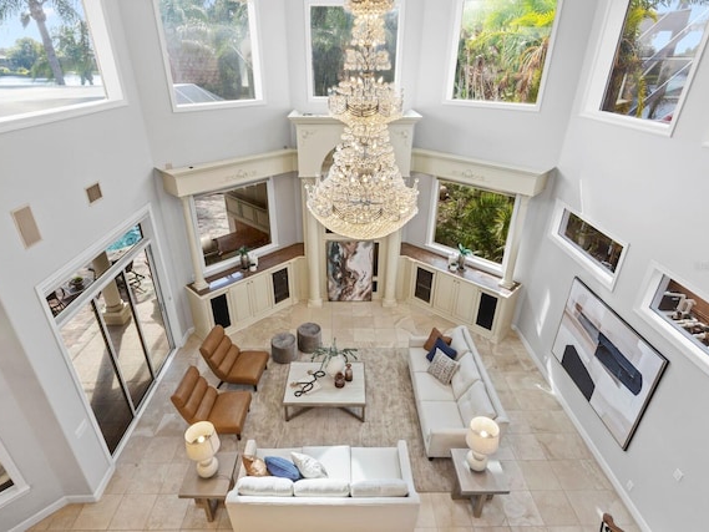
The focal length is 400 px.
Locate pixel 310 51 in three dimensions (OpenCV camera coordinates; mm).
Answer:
(-864, -4213, 7813)

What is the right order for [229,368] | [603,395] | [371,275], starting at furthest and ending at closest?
[371,275] > [229,368] > [603,395]

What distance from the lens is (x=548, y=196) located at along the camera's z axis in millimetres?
7357

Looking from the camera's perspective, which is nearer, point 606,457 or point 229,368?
point 606,457

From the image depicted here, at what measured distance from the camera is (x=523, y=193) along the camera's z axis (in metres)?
7.19

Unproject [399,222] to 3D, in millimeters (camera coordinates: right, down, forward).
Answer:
(535, -524, 4812)

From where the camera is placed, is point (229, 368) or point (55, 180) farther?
point (229, 368)

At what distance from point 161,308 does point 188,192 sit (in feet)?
7.53

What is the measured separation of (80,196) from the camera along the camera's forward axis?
4.92 m

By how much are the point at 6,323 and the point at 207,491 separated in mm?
2909

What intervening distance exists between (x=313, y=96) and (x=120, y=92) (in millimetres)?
3629

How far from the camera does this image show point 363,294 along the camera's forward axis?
9.60m

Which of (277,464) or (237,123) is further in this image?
(237,123)

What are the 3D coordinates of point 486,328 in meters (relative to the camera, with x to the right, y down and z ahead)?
(2.78, 1.31, 8.50)

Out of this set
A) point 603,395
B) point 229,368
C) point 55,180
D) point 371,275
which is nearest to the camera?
point 55,180

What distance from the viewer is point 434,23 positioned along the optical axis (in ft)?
24.6

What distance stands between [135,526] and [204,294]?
12.9 ft

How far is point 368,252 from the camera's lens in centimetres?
917

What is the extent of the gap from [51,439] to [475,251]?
7.99 m

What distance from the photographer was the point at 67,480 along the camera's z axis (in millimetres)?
4999

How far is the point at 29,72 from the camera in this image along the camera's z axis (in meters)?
4.64

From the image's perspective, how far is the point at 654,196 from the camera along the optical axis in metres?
4.91

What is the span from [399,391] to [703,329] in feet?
14.0
